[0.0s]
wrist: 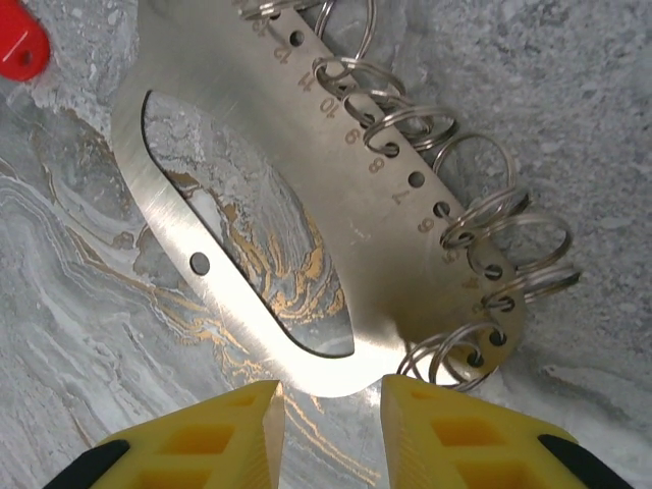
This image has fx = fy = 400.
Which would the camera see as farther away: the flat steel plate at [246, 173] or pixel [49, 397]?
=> Pixel [49, 397].
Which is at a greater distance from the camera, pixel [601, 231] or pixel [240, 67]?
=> Pixel [240, 67].
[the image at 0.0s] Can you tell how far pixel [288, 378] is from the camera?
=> 0.13 meters.
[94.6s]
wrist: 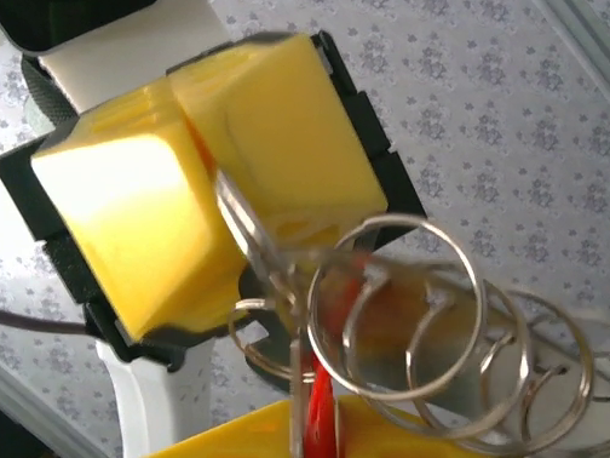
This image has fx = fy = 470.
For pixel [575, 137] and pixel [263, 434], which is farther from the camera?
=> Pixel [575, 137].
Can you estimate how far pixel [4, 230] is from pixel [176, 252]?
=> 0.82 meters.
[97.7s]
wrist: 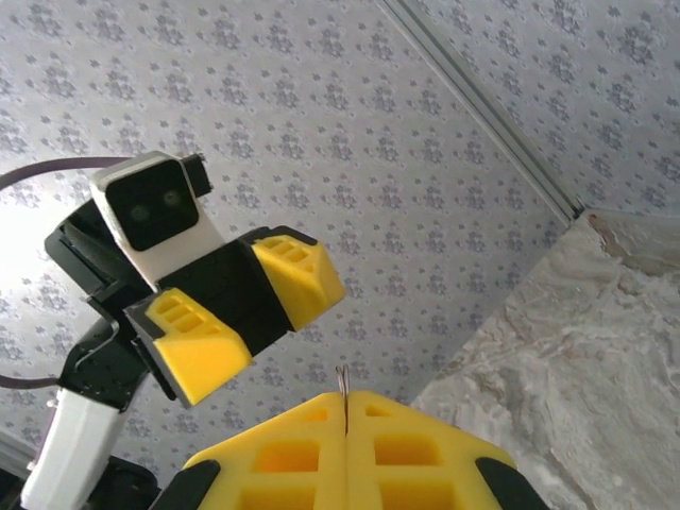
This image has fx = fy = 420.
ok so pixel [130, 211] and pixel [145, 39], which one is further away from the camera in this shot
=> Pixel [145, 39].
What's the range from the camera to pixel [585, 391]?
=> 0.55 meters.
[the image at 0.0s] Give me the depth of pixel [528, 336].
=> 0.10 meters.
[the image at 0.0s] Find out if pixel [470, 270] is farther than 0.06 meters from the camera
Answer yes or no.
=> Yes.
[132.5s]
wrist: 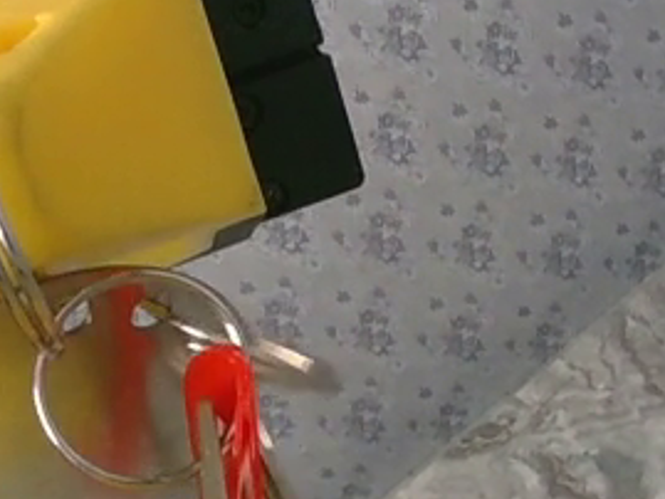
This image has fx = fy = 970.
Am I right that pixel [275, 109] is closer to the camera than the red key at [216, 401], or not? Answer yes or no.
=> No.
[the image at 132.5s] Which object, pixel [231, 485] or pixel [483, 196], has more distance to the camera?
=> Pixel [483, 196].
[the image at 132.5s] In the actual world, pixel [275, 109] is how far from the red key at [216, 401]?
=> 0.08 meters.
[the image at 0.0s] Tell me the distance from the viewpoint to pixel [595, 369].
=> 0.10 meters.
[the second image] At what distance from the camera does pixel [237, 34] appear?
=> 0.69 meters.
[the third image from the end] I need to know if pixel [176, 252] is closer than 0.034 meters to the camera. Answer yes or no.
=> No.
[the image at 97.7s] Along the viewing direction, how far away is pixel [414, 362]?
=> 0.86 meters.
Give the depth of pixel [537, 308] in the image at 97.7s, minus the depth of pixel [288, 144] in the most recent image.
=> 0.56 meters.
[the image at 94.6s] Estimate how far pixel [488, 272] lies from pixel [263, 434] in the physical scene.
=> 0.74 meters.
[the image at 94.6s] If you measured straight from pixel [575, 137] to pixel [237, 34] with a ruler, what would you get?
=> 0.53 meters.
